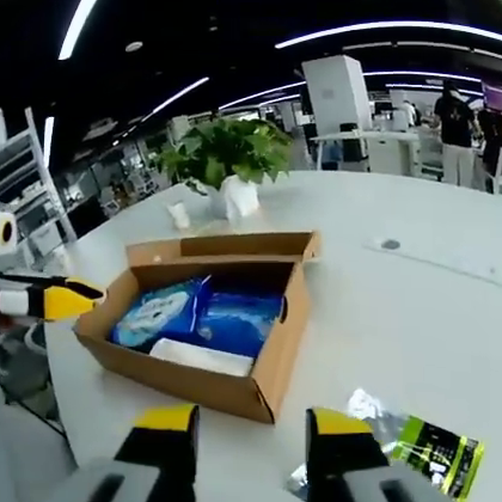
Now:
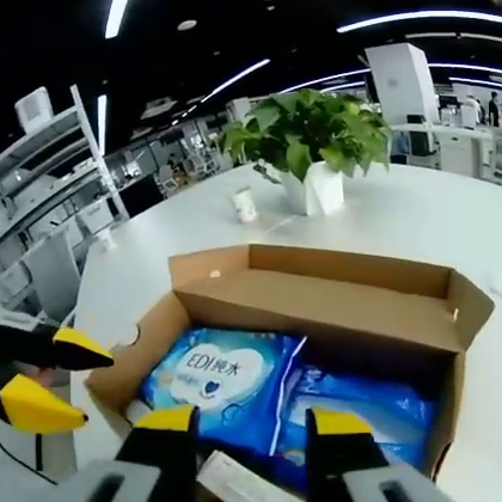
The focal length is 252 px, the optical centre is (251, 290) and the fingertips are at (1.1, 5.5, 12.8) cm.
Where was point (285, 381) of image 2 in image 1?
[198, 296]
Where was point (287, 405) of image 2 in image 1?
[200, 308]
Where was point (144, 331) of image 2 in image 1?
[110, 295]
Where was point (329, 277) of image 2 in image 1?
[233, 251]
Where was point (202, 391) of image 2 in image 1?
[151, 318]
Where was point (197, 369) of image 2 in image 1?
[147, 311]
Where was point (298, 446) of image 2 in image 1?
[206, 325]
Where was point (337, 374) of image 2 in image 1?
[232, 293]
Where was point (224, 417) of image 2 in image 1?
[165, 323]
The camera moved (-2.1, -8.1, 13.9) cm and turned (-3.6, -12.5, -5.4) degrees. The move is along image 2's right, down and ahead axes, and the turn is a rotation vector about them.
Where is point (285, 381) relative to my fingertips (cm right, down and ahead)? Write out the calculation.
In image 1: (198, 296)
Lens distortion: small
With the camera's turn undone = (198, 296) rotated by (3.6, 12.5, 5.4) degrees = (254, 278)
Shift in y = 278 − 381 = -103 px
Pixels from centre = 278 − 290 = -12 px
Depth = (focal length × move down − pixels from centre × move ahead) / shift = (252 × (-8.1) − (-12) × 13.9) / (-103) = (-2041.2 − (-166.8)) / (-103) = -1874.4 / (-103) = 18.2 cm
Right of the camera ≈ 2.6 cm
Down from the camera ≈ 6.9 cm
Offset = (right, down, depth) − fingertips = (2.6, 6.9, 18.2) − (1.1, 5.5, 12.8) = (1.5, 1.4, 5.4) cm
Between the fingers? no
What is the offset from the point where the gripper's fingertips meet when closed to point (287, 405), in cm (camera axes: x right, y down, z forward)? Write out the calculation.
In image 1: (200, 308)
Lens distortion: too large to triangulate
Depth by eye ≈ 16.6 cm
Right of the camera ≈ 2.6 cm
Down from the camera ≈ 8.2 cm
Offset = (right, down, depth) − fingertips = (2.6, 8.2, 16.6) − (1.1, 5.5, 12.8) = (1.5, 2.7, 3.8) cm
Between the fingers? no
